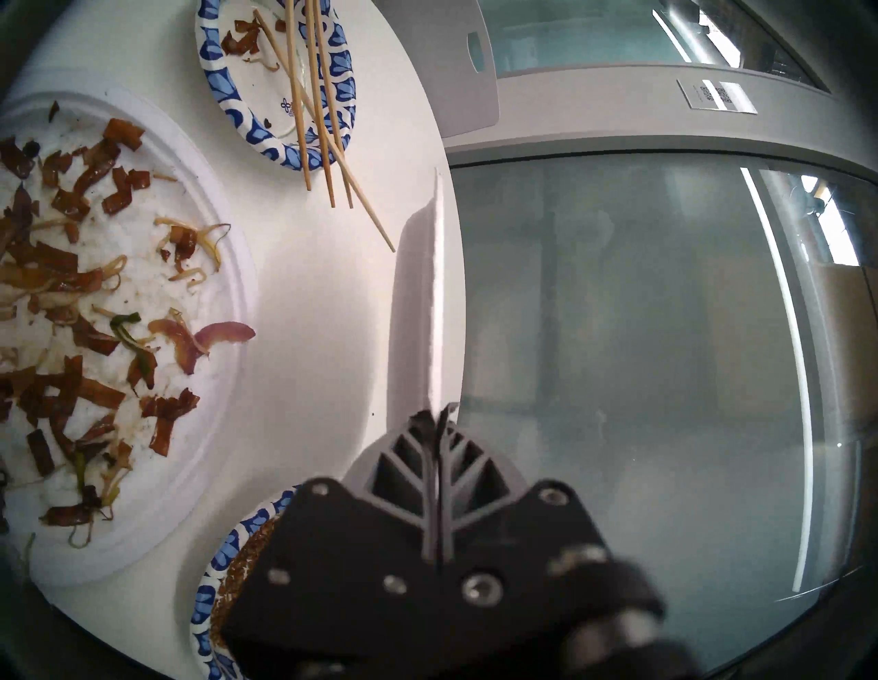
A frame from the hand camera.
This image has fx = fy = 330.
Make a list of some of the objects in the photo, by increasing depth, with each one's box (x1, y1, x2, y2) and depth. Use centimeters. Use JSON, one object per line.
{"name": "brown food scrap", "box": [102, 166, 132, 215], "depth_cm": 15.0}
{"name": "blue patterned paper plate", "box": [195, 0, 356, 171], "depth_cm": 15.2}
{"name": "brown food scrap", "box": [128, 169, 151, 190], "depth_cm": 15.9}
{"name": "brown food scrap", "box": [126, 351, 157, 394], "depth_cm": 16.7}
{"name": "brown food scrap", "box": [140, 388, 199, 457], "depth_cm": 18.5}

